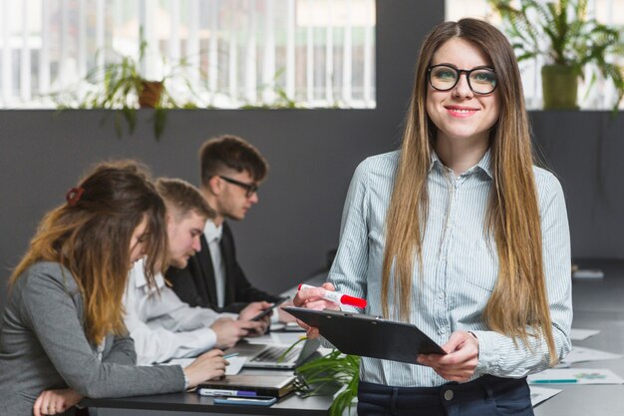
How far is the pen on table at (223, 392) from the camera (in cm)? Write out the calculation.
Edges: (198, 392), (257, 394)
Actual size parallel to the image plane ≈ 15.5 cm
Size in the image = sqrt((257 - 198)^2 + (394 - 392)^2) = 59 px
Focal length ≈ 990 px
Distance from the camera = focal length * actual size / size in the image = 990 * 15.5 / 59 = 260.1 cm
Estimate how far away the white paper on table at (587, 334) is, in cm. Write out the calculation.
Edges: (570, 332), (600, 332)
Actual size parallel to the image plane ≈ 10.6 cm
Size in the image = 600 - 570 = 30 px
Distance from the camera = focal length * actual size / size in the image = 990 * 10.6 / 30 = 349.8 cm
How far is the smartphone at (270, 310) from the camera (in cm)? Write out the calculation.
Edges: (254, 321), (288, 296)
Actual size parallel to the image plane ≈ 15.7 cm
Size in the image = sqrt((288 - 254)^2 + (321 - 296)^2) = 42 px
Distance from the camera = focal length * actual size / size in the image = 990 * 15.7 / 42 = 370.1 cm
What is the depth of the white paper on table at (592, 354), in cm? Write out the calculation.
Edges: (563, 362), (620, 355)
Actual size parallel to the image plane ≈ 18.3 cm
Size in the image = sqrt((620 - 563)^2 + (362 - 355)^2) = 57 px
Distance from the camera = focal length * actual size / size in the image = 990 * 18.3 / 57 = 317.8 cm
